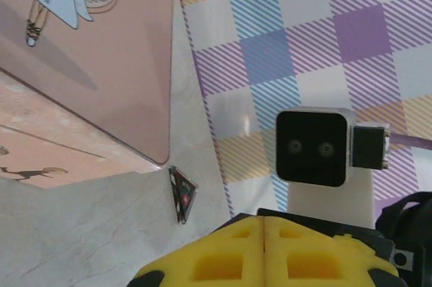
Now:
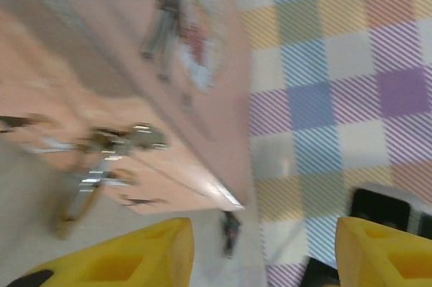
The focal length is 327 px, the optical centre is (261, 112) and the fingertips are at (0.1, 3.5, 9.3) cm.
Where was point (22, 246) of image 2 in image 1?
out of view
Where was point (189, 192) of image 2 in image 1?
[84, 155]
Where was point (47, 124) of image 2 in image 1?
out of view
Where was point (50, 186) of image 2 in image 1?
out of view
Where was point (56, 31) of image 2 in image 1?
out of view
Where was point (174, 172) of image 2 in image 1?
[42, 132]
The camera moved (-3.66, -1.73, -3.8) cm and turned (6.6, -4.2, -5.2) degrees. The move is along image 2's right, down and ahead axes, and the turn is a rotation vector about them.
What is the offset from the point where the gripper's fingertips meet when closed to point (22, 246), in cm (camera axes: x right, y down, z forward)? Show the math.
In image 1: out of view, so can't triangulate
Estimated depth ≈ 16.0 cm
Right of the camera ≈ -11.8 cm
Down from the camera ≈ 6.7 cm
From the fingertips = (right, down, depth) − fingertips = (-11.8, 6.7, 16.0) − (0.1, 3.5, 9.3) = (-11.9, 3.2, 6.7) cm
Between the fingers? no
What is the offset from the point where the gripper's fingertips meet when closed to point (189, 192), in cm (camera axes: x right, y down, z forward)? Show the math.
In image 1: (84, 155)
Lens distortion: small
Corrected for the turn = (84, 155) rotated by (-6.6, 4.2, 5.2) degrees = (106, 177)
Shift in x = 106 − 189 = -83 px
Pixels from centre = 106 − 261 = -155 px
Depth = (focal length × move right − pixels from centre × move ahead) / shift = (327 × (-3.66) − (-155) × (-3.8)) / (-83) = (-1196.82 − 589) / (-83) = -1785.82 / (-83) = 21.5 cm
Right of the camera = (x − centre x) × depth / focal length = (189 − 261) × 21.5 / 327 = -4.7 cm
Down from the camera = (y − centre y) × depth / focal length = (192 − 112) × 21.5 / 327 = 5.3 cm
From the fingertips = (right, down, depth) − fingertips = (-4.7, 5.3, 21.5) − (0.1, 3.5, 9.3) = (-4.8, 1.8, 12.2) cm
Between the fingers? no
